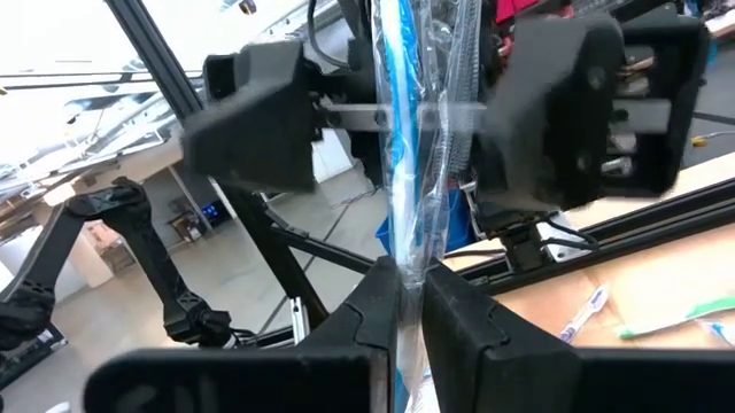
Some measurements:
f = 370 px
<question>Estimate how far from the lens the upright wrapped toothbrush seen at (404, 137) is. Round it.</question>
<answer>4 inches</answer>
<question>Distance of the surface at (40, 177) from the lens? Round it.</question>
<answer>178 inches</answer>
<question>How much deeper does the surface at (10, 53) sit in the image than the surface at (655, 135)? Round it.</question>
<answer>126 inches</answer>
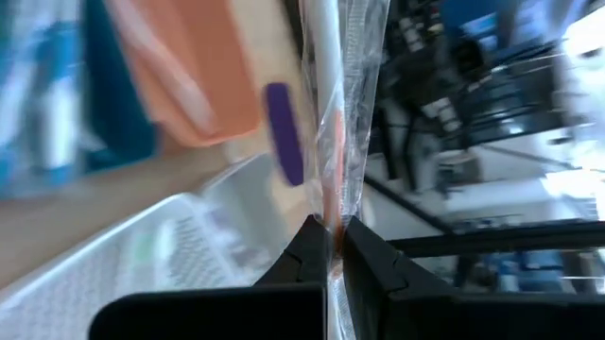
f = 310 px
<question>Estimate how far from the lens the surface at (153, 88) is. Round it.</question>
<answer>13 inches</answer>
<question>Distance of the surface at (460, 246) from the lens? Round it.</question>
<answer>24 inches</answer>
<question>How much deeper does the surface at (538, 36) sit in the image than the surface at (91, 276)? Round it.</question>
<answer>35 inches</answer>
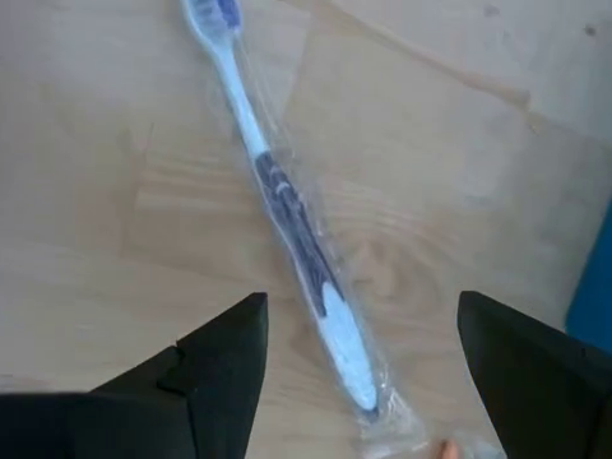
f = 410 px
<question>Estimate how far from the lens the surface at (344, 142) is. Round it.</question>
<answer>6 inches</answer>
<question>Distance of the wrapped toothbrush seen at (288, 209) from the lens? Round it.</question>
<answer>6 inches</answer>
